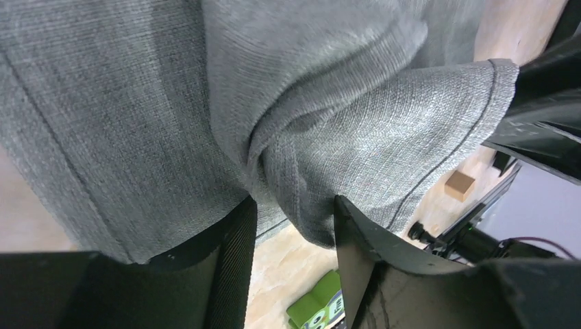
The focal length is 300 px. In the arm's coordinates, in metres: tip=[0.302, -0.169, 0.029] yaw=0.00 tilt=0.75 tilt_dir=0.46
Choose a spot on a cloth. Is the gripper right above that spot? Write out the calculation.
Cloth: at (186, 104)
Where the gripper would land: (295, 202)
Offset right in the image ≈ -0.040 m
Offset up in the image ≈ 0.058 m
Image right, in the arm's axes = (cos(yaw), sin(yaw)) = (cos(0.00), sin(0.00)) = (1.000, 0.000)
Image up, in the arm's axes = (-sin(yaw), cos(yaw)) = (0.000, 1.000)
Move = offset right × image right + offset up × image up = -0.040 × (1.000, 0.000) + 0.058 × (0.000, 1.000) = (-0.040, 0.058) m
Goal = tip + move = (0.302, -0.169) + (-0.040, 0.058) = (0.262, -0.111) m
Length of the move = √((-0.040)² + 0.058²) = 0.070 m
Lined up (within 0.02 m)? 0.070 ≥ 0.02, so no
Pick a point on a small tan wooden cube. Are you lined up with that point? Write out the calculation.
Small tan wooden cube: at (458, 186)
Where the gripper would land: (295, 202)
Offset right in the image ≈ 0.269 m
Offset up in the image ≈ -0.119 m, after correcting for the viewing angle (in raw pixels, the point is above the landing spot)
Image right, in the arm's axes = (cos(yaw), sin(yaw)) = (cos(0.00), sin(0.00)) = (1.000, 0.000)
Image up, in the arm's axes = (-sin(yaw), cos(yaw)) = (0.000, 1.000)
Move = offset right × image right + offset up × image up = 0.269 × (1.000, 0.000) + (-0.119) × (0.000, 1.000) = (0.269, -0.119) m
Goal = tip + move = (0.302, -0.169) + (0.269, -0.119) = (0.571, -0.288) m
Length of the move = √(0.269² + (-0.119)²) = 0.294 m
Lined up (within 0.02 m)? 0.294 ≥ 0.02, so no
